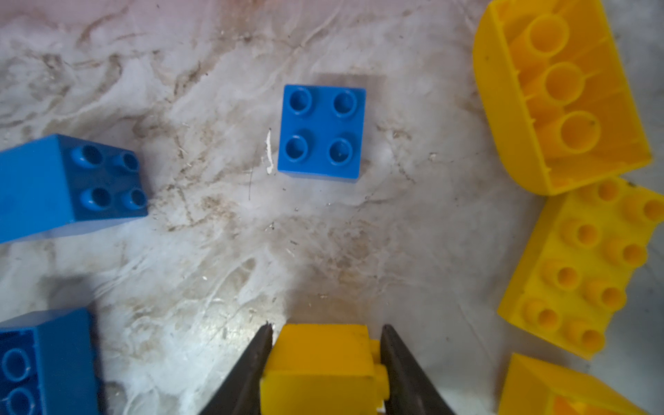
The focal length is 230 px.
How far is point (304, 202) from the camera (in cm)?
10.8
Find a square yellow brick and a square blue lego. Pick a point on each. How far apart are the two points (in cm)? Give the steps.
Square yellow brick: pixel (323, 374), depth ~ 6.5 cm
Square blue lego: pixel (321, 111), depth ~ 8.6 cm
Difference across the image ~ 7.7 cm
Depth difference = 8.6 - 6.5 = 2.1 cm
Total distance = sqrt(difference across the image**2 + depth difference**2) = sqrt(7.7**2 + 2.1**2) = 8.0 cm
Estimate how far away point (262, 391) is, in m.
0.068
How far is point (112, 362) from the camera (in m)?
0.119
